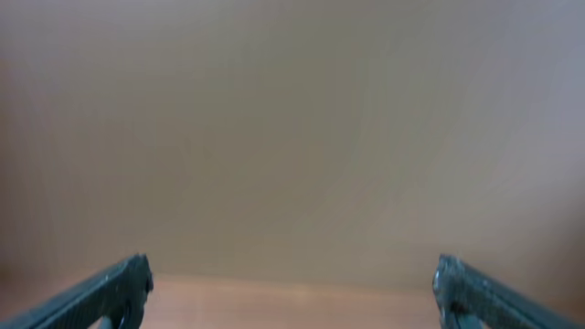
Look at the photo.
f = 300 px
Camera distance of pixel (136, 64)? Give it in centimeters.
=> About 53.1 centimeters.
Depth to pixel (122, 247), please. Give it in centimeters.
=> About 64.3 centimeters.
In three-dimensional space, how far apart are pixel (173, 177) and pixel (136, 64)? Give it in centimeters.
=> About 22.3 centimeters.
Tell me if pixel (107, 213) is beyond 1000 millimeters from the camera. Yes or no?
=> No.
